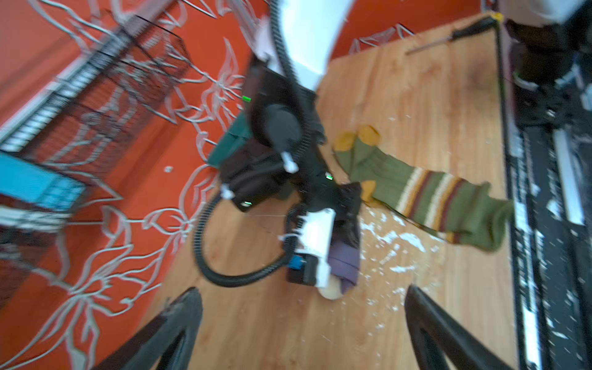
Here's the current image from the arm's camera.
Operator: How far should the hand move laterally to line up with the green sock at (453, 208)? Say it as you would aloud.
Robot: Right by nine inches.
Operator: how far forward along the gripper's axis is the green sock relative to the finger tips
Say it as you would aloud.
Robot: Eight inches.
